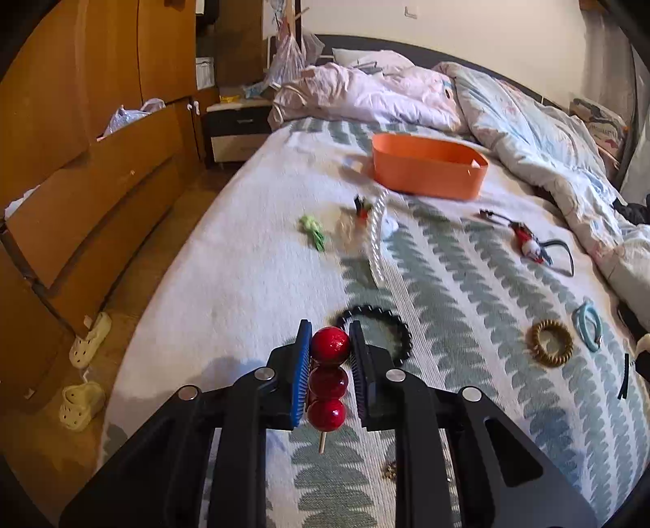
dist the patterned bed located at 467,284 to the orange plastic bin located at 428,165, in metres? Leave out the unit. 0.189
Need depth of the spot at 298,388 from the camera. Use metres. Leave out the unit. 0.070
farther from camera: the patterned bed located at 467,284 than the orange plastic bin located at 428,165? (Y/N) N.
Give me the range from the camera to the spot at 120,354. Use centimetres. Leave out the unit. 54.8
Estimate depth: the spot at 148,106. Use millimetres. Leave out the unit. 670
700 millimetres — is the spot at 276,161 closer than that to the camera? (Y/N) Y.
